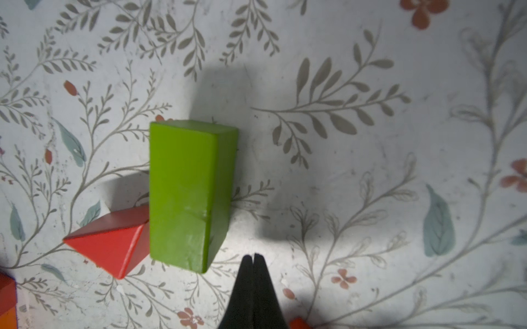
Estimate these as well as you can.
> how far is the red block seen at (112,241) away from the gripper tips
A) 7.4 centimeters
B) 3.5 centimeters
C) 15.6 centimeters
A) 7.4 centimeters
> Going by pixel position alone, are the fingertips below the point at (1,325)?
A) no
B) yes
A) no
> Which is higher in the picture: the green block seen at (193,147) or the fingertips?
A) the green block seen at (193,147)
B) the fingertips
A) the green block seen at (193,147)
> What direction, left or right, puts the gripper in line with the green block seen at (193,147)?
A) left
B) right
A) left
